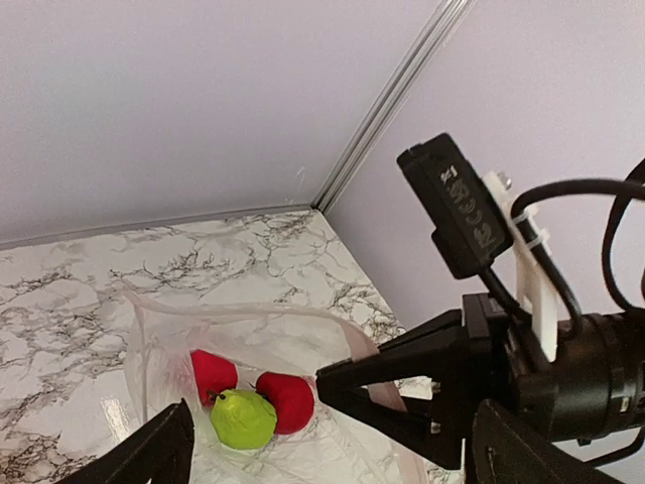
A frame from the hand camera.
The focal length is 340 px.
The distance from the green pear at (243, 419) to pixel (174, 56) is 42.5 cm.
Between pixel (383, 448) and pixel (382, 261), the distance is 38.2 cm.
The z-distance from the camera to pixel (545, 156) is 45.3 cm.
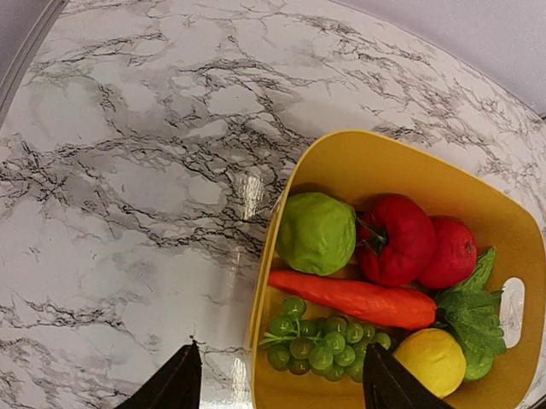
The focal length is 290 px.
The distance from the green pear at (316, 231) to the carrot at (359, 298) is 8.0 cm.
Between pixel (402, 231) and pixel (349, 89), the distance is 20.4 cm.
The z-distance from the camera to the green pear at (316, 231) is 20.4 cm.
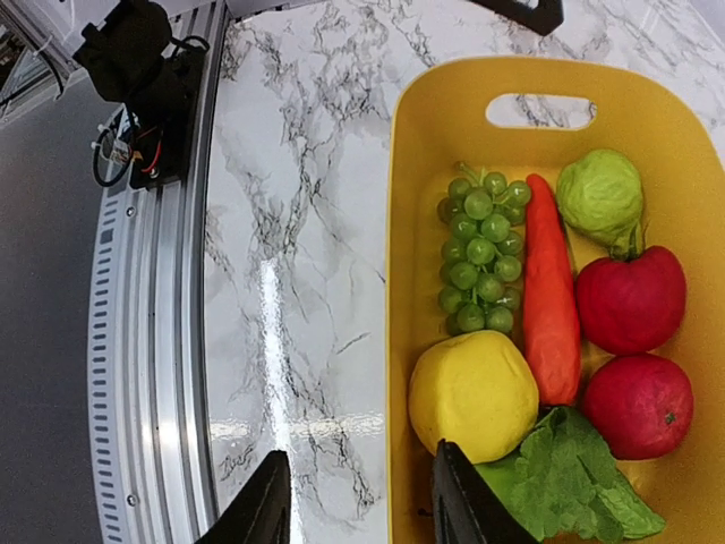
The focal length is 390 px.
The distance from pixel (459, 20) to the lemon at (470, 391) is 39.3 cm.
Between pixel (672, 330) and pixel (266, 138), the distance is 36.5 cm.
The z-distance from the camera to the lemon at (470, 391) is 18.1 cm.
